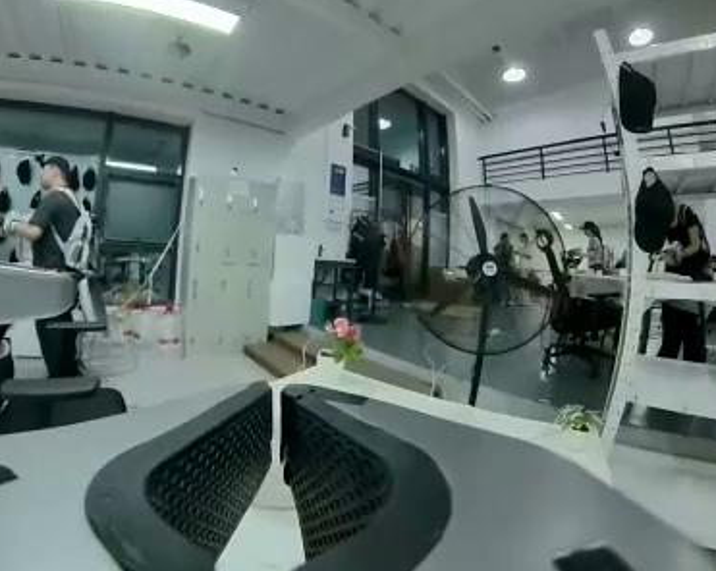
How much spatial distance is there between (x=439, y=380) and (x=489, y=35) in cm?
243.1

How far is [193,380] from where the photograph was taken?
2088mm

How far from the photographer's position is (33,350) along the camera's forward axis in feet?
4.987

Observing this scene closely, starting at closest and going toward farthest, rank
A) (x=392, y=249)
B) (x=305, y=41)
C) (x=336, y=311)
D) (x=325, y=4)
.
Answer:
(x=325, y=4), (x=305, y=41), (x=336, y=311), (x=392, y=249)

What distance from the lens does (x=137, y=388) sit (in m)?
1.742

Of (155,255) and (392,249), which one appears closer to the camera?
(155,255)

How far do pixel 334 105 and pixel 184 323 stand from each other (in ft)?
8.963

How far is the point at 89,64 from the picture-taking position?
1.524m

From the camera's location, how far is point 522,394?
1.872 metres

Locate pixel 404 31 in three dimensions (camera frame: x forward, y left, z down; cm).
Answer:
(187.9, -49.7, -198.7)

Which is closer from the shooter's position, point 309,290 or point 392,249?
point 309,290

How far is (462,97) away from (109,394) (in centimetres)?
795.0

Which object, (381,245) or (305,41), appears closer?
(305,41)

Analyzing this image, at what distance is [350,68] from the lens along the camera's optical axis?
7.694 ft

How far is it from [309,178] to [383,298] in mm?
2296

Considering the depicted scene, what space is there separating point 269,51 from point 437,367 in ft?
9.909

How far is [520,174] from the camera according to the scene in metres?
6.591

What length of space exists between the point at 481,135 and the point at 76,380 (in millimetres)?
8679

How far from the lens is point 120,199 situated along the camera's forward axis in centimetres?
235.2

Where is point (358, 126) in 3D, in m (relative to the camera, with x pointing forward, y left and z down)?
(4.665, -0.105, -2.739)

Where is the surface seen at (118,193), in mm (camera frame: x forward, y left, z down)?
(2329, 2538, -947)

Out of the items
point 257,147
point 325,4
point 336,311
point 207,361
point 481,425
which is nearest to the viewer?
point 481,425

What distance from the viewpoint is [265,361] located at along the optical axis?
2.587 metres
